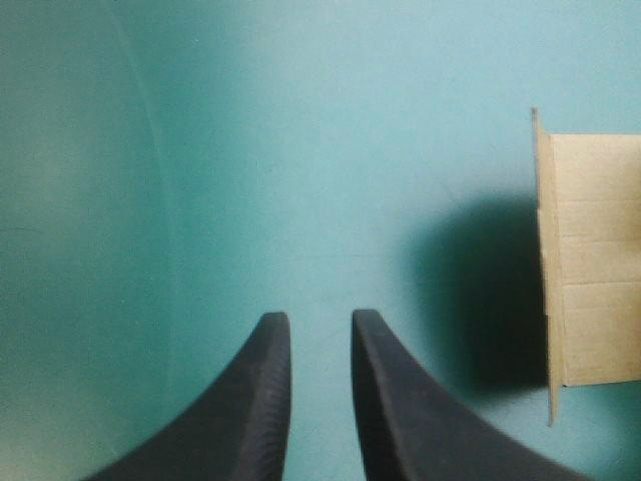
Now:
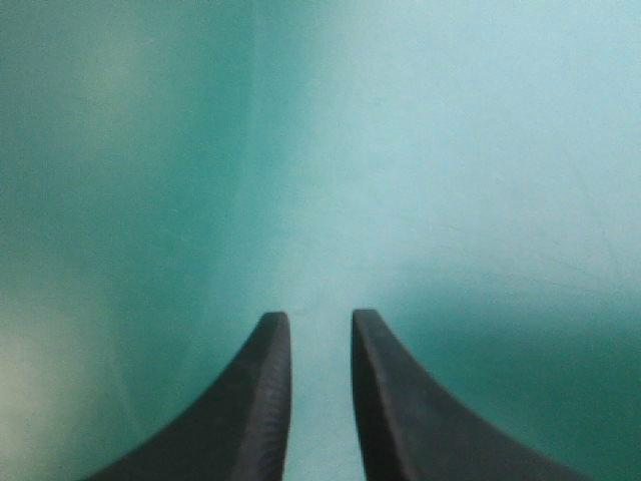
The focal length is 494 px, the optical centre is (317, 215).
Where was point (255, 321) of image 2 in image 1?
[211, 372]
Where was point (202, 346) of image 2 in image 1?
[173, 404]
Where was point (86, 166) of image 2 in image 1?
[44, 285]
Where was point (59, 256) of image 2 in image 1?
[39, 363]
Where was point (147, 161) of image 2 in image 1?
[94, 267]
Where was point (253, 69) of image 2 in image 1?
[164, 169]
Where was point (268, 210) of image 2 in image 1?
[202, 280]
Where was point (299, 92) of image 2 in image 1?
[206, 178]
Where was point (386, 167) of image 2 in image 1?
[289, 220]
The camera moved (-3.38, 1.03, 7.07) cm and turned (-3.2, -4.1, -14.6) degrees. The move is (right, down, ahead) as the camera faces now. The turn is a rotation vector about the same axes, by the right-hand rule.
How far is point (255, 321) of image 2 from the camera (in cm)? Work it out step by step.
In image 1: (211, 372)
Lens distortion: small
Corrected for the turn = (211, 372) rotated by (3.2, 4.1, 14.6) degrees = (217, 314)
Parallax in x = 217 - 255 = -38 px
Pixels from centre = 217 - 317 = -100 px
Depth = (focal length × move right - pixels from centre × move ahead) / parallax = (494 × (-3.38) - (-100) × 7.07) / (-38) = (-1669.72 - (-707)) / (-38) = -962.72 / (-38) = 25.3 cm
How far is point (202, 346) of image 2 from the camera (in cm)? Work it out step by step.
In image 1: (173, 404)
Lens distortion: small
Corrected for the turn = (173, 404) rotated by (3.2, 4.1, 14.6) degrees = (175, 334)
Parallax in x = 175 - 202 = -27 px
Pixels from centre = 175 - 317 = -142 px
Depth = (focal length × move right - pixels from centre × move ahead) / parallax = (494 × (-3.38) - (-142) × 7.07) / (-27) = (-1669.72 - (-1003.94)) / (-27) = -665.78 / (-27) = 24.7 cm
